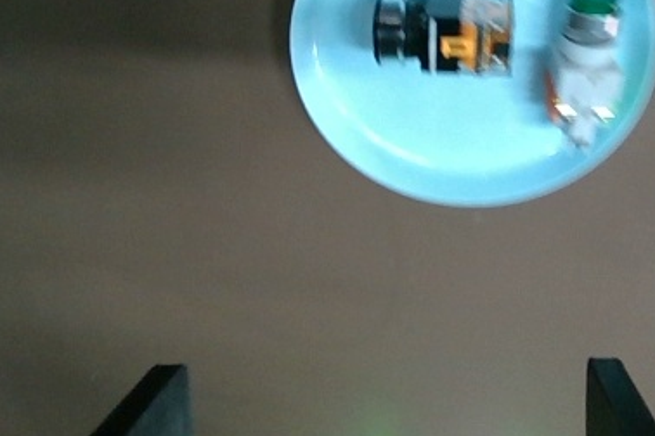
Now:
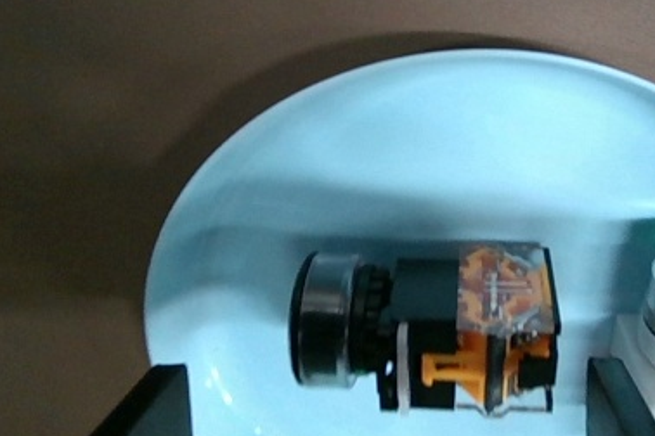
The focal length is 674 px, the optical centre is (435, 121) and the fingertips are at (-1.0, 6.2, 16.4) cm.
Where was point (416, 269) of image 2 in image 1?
out of view
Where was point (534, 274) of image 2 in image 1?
[503, 7]
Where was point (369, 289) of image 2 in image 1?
[414, 12]
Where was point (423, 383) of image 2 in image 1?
[443, 56]
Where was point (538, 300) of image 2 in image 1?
[504, 16]
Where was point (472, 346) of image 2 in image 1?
[468, 34]
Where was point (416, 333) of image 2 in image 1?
[439, 25]
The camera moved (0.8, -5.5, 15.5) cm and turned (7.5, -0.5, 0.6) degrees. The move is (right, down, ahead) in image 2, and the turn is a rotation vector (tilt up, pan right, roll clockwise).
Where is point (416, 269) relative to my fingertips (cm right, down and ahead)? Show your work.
Same point in image 1: out of view, so can't triangulate
Depth by eye ≈ 18.0 cm
Right of the camera = (x - centre x) × depth / focal length = (416 - 435) × 18.0 / 674 = -0.5 cm
Down from the camera = (y - centre y) × depth / focal length = (269 - 121) × 18.0 / 674 = 4.0 cm
From the fingertips = (right, down, depth) - fingertips = (-0.5, 4.0, 18.0) - (-1.0, 6.2, 16.4) = (0.5, -2.2, 1.6) cm
Between the fingers? no
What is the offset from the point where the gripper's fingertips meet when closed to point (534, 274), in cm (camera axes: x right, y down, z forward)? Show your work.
Same point in image 1: (503, 7)
Lens distortion: small
Corrected for the turn = (503, 7) rotated by (-7.5, 0.5, -0.6) degrees = (507, 95)
Parallax in y = 95 - 274 = -179 px
Pixels from centre = 95 - 121 = -26 px
Depth = (focal length × move down - pixels from centre × move ahead) / parallax = (674 × (-5.5) - (-26) × 15.5) / (-179) = (-3707 - (-403)) / (-179) = -3304 / (-179) = 18.5 cm
Right of the camera = (x - centre x) × depth / focal length = (534 - 435) × 18.5 / 674 = 2.7 cm
Down from the camera = (y - centre y) × depth / focal length = (274 - 121) × 18.5 / 674 = 4.2 cm
From the fingertips = (right, down, depth) - fingertips = (2.7, 4.2, 18.5) - (-1.0, 6.2, 16.4) = (3.7, -2.0, 2.1) cm
Between the fingers? no
